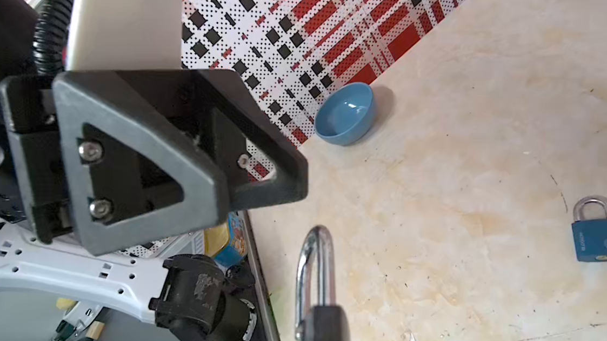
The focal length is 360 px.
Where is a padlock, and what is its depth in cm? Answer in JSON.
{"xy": [599, 240], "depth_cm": 33.4}
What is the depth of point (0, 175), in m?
0.219
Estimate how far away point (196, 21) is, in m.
0.600
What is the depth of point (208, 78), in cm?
16.3
